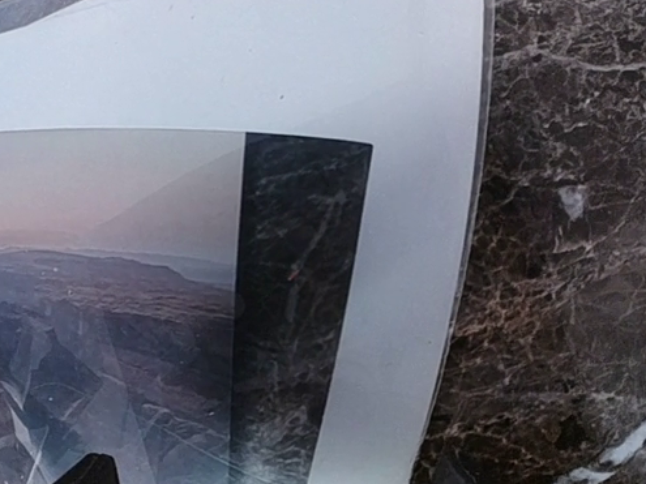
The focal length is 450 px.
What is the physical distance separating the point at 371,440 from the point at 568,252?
0.065 meters

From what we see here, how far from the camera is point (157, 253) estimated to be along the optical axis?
12.3 cm

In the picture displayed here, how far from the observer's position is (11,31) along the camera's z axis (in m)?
0.159

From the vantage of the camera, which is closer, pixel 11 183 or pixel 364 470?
pixel 364 470

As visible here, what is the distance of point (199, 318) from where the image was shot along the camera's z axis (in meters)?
0.118

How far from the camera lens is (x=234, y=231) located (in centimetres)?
11.7

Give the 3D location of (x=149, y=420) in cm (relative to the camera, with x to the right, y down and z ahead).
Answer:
(-5.1, 5.4, 12.0)

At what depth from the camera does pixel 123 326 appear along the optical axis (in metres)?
0.125

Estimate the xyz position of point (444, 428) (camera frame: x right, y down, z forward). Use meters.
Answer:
(0.030, 0.044, 0.099)

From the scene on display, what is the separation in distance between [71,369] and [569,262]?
0.497 feet

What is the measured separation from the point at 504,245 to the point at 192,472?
105 mm

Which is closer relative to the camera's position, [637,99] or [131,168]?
[637,99]

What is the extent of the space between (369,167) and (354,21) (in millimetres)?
42

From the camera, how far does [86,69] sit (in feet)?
0.455

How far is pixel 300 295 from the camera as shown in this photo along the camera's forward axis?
110mm

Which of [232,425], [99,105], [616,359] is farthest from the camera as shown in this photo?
[99,105]

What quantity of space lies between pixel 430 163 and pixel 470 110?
0.017 metres

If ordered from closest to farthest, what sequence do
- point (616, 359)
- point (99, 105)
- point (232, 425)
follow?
point (616, 359) < point (232, 425) < point (99, 105)

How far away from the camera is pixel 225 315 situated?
11.6 centimetres

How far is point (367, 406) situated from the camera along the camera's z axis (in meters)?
0.102

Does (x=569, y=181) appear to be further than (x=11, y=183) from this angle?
No

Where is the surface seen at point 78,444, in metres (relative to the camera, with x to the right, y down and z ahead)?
(-0.083, 0.070, 0.127)

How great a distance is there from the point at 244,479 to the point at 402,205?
3.33 inches
